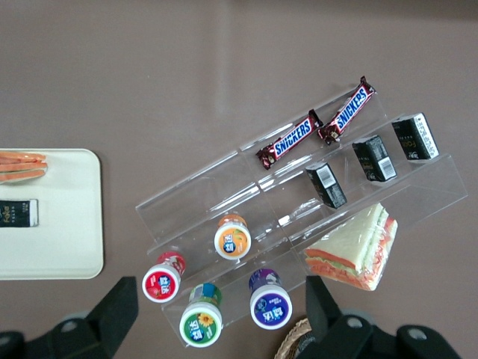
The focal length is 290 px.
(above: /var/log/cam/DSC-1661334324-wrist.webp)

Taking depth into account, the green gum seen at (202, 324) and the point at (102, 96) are 46.6 cm apart.
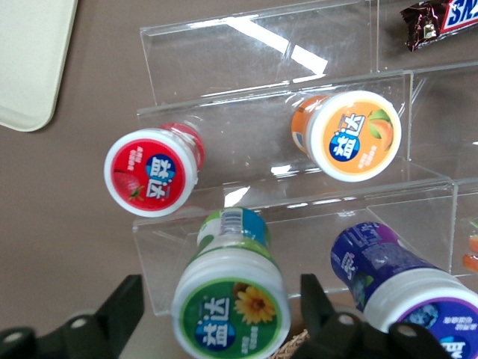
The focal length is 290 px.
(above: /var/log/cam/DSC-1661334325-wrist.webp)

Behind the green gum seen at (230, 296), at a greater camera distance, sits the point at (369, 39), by 18.3 cm.
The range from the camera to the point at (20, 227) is 36.1 cm.
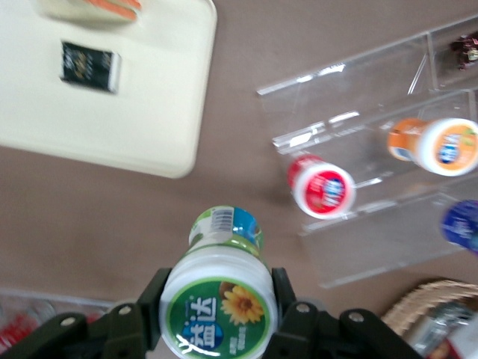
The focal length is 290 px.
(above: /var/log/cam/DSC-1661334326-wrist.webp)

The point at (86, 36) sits 41.2 cm from the camera.
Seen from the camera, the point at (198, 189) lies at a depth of 45.6 cm.
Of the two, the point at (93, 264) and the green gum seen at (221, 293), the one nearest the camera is the green gum seen at (221, 293).
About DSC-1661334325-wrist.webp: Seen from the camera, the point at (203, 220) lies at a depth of 21.3 cm.
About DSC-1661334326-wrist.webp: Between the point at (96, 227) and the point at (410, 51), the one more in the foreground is the point at (410, 51).
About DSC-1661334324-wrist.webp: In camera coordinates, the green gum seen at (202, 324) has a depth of 37.5 cm.
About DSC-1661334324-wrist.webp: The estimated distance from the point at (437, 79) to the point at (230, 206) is 49.9 cm.
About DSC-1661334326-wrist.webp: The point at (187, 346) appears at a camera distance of 13.0 cm.
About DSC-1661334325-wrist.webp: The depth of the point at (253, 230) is 17.1 cm.
